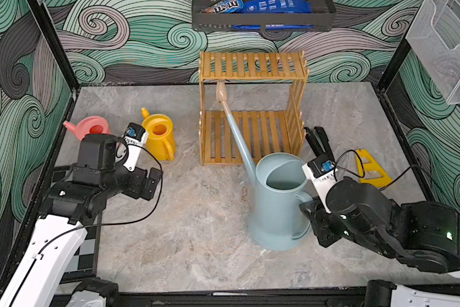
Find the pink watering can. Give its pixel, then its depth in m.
(92, 124), 0.969 m
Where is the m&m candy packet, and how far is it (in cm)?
(235, 5), 93.2 cm
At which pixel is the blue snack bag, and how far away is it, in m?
(276, 4), 0.934 m
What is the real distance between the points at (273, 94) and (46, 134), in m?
0.805
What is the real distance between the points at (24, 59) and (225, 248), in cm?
78.9
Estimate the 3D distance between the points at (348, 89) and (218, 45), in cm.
52.1
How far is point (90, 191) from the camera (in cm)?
51.5
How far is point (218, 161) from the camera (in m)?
0.998
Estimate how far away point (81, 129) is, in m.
0.960
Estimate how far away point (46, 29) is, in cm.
106.1
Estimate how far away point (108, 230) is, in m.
0.886
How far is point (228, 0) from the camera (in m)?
0.946
